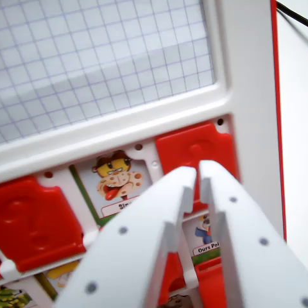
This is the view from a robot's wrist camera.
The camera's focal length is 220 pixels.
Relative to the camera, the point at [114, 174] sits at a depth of 8.5 centimeters.
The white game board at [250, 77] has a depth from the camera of 6.9 centimeters.
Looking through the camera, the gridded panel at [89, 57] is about 6.7 centimeters away.
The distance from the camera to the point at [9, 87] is 6.8 centimeters.
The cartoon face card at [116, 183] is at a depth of 8.7 centimeters.
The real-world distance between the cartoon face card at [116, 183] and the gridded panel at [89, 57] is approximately 4.4 centimeters.
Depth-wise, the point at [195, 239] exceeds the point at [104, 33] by 3.9 centimeters.
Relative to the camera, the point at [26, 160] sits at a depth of 7.2 centimeters.
